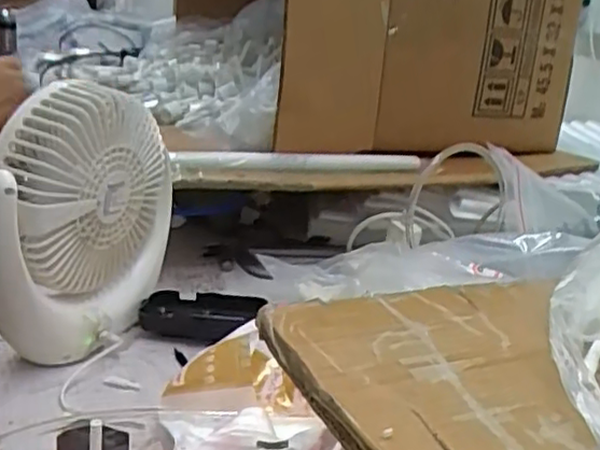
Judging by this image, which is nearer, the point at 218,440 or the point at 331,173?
the point at 218,440

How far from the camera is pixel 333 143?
846mm

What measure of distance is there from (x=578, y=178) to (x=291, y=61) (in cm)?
43.1

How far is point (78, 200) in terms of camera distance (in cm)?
52.8

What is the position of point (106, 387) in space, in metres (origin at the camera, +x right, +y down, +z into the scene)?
(-0.149, 0.125, 0.537)

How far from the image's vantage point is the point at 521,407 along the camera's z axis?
29.2 centimetres

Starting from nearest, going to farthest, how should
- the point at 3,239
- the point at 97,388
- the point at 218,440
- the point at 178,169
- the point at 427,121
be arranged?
the point at 218,440
the point at 3,239
the point at 97,388
the point at 178,169
the point at 427,121

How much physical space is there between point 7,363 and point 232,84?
0.416 m

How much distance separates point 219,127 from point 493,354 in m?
0.507

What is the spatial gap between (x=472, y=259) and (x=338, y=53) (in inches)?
10.85

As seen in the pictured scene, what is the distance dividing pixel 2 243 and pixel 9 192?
1.53 inches

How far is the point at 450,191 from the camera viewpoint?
0.844 meters

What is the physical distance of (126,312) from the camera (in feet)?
2.010

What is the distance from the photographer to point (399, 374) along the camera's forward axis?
1.043 feet

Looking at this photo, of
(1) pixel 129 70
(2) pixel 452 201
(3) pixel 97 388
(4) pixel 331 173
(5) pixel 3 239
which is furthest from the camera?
(1) pixel 129 70

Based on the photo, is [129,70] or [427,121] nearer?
[427,121]

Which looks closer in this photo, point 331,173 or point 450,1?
point 331,173

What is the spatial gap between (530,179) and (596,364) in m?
0.473

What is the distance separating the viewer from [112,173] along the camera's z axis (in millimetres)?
551

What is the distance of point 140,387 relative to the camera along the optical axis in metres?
0.535

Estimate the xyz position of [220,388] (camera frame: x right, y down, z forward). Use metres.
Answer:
(-0.055, 0.114, 0.483)

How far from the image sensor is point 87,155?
1.720 ft

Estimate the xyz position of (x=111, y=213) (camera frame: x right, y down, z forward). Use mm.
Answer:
(-152, -9, 564)
